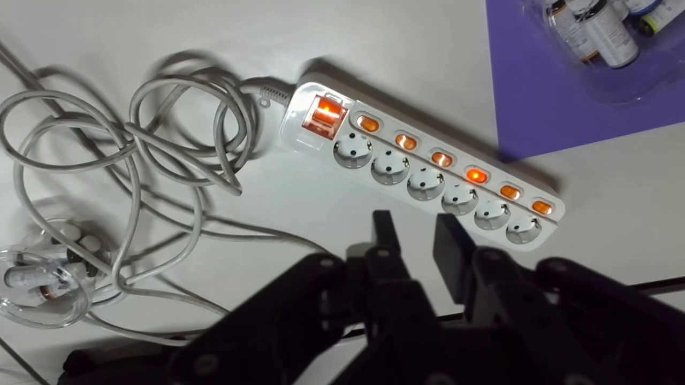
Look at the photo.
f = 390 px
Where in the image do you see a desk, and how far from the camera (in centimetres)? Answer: column 310, row 205, 46.9 centimetres
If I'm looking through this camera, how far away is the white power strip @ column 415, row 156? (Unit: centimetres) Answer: 39.3 centimetres
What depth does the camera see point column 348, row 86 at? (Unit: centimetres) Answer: 37.8 centimetres
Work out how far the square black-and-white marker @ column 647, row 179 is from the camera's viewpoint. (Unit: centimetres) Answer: I can't spot any square black-and-white marker.
